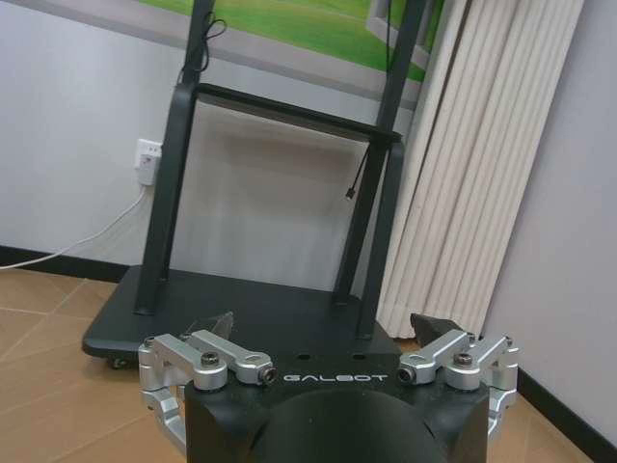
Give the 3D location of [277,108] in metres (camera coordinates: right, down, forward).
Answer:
(-0.056, -0.266, 0.796)

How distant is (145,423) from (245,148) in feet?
2.433

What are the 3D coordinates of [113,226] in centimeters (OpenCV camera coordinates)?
(-55.4, -2.4, 109.3)

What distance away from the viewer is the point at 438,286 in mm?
1135

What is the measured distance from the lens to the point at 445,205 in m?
1.077

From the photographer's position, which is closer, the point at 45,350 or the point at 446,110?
the point at 45,350

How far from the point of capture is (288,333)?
892 mm

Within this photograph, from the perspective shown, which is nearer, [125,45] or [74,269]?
[125,45]

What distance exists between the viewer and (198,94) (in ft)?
2.630

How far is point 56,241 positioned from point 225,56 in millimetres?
716

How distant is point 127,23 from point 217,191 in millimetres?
491

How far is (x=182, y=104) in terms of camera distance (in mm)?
808

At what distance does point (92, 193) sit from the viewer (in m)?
1.064

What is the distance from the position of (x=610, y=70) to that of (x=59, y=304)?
1511mm

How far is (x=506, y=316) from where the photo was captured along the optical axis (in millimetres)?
1132

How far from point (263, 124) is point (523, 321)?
937 mm

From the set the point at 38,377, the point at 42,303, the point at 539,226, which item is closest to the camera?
the point at 38,377

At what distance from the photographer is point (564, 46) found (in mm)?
1025

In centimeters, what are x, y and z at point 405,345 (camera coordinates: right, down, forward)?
(30.8, 33.7, 113.5)

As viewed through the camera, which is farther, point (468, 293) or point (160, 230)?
point (468, 293)

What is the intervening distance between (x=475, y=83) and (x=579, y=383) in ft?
2.608

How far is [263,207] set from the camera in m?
1.149

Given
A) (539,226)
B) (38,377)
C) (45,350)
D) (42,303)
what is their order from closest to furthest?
(38,377), (45,350), (42,303), (539,226)
